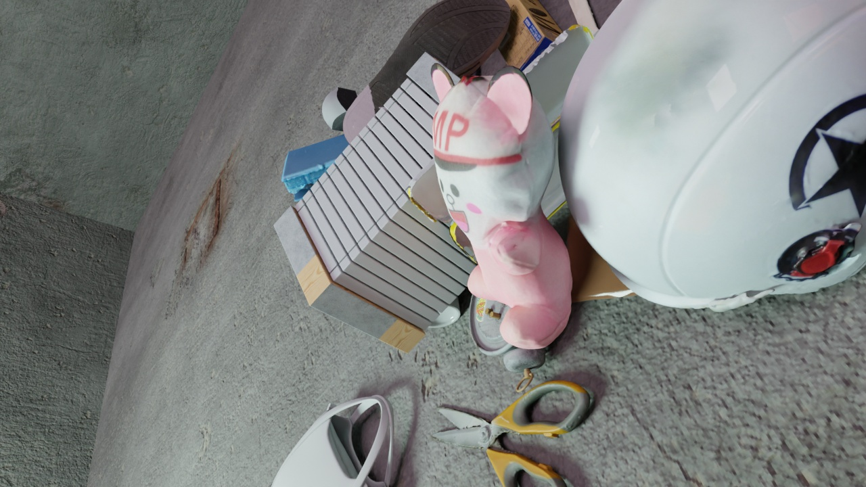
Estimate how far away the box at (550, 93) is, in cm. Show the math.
Edge pixels: (415, 206), (592, 33)
Real size: about 22.2 cm
Size in pixels = sqrt((592 - 415)^2 + (206 - 33)^2) = 248 px
Focal length: about 620 px
Depth = focal length * real size / size in pixels = 620 * 22.2 / 248 = 55.5 cm
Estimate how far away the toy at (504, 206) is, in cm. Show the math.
Edge pixels: (488, 76), (518, 348)
Real size: about 20.8 cm
Size in pixels = sqrt((518 - 488)^2 + (348 - 76)^2) = 274 px
Depth = focal length * real size / size in pixels = 620 * 20.8 / 274 = 47.1 cm
